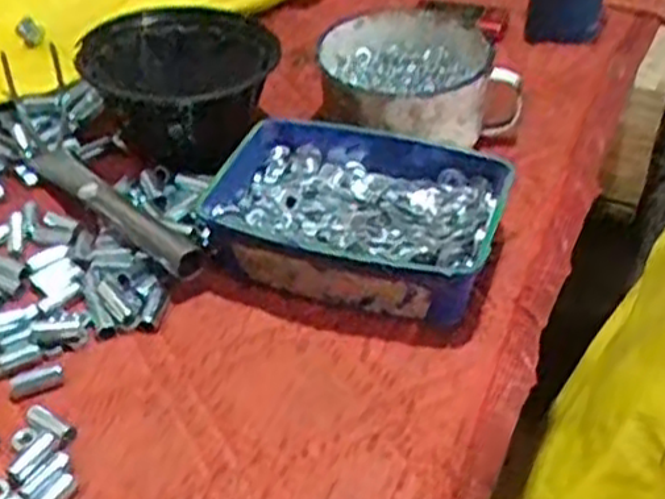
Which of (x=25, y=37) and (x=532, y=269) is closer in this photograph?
(x=532, y=269)

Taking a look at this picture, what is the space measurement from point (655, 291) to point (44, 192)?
713 mm

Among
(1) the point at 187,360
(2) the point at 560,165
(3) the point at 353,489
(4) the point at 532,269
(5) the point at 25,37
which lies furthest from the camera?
(5) the point at 25,37

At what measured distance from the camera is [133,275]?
0.63 m

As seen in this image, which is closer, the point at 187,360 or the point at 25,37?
the point at 187,360

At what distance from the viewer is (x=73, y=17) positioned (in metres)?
0.99

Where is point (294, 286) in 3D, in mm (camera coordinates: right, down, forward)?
(-27, 26, 615)

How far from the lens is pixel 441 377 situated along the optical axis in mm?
566

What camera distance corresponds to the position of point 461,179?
25.68 inches

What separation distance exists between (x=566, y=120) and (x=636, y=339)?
32.1 centimetres

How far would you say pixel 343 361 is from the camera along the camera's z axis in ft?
1.91

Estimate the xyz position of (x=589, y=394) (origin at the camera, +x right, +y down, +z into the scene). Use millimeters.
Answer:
(296, 167, 995)

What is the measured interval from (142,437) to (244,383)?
74mm

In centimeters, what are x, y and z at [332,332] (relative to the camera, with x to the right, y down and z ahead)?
(0.0, 5.8, 60.5)

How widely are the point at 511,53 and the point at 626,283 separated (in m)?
0.58

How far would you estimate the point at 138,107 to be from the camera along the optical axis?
0.71 m

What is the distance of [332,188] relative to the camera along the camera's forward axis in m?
0.68

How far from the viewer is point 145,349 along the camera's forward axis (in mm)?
594

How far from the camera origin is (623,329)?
102.4cm

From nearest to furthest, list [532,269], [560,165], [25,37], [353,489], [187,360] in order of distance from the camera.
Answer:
1. [353,489]
2. [187,360]
3. [532,269]
4. [560,165]
5. [25,37]

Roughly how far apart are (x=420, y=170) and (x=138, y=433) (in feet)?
0.94

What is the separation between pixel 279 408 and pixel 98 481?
0.391ft

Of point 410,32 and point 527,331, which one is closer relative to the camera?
point 527,331
